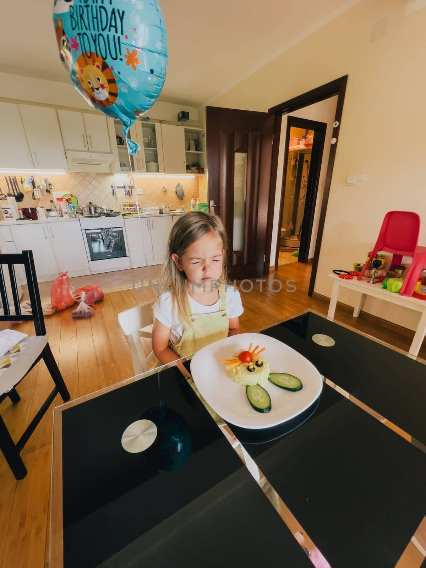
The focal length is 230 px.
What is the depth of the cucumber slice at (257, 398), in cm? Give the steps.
Edge pixels: (258, 384), (258, 412)
Physical span ≈ 6.9 cm
Apparent span = 412 − 384 = 28 px
Depth = focal length × physical span / apparent span = 230 × 6.9 / 28 = 56.7 cm
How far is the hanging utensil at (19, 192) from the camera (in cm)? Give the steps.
Edge pixels: (16, 176), (18, 202)
Physical span ≈ 37.6 cm
Apparent span = √((18 − 16)² + (202 − 176)²) = 26 px
Depth = focal length × physical span / apparent span = 230 × 37.6 / 26 = 332.6 cm
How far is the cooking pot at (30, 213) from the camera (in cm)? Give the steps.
Edge pixels: (21, 213), (37, 213)
Physical span ≈ 21.1 cm
Apparent span = 37 − 21 = 16 px
Depth = focal length × physical span / apparent span = 230 × 21.1 / 16 = 303.3 cm
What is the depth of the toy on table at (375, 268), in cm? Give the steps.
Edge pixels: (376, 258), (373, 284)
Physical span ≈ 20.8 cm
Apparent span = √((376 − 373)² + (284 − 258)²) = 26 px
Depth = focal length × physical span / apparent span = 230 × 20.8 / 26 = 184.0 cm
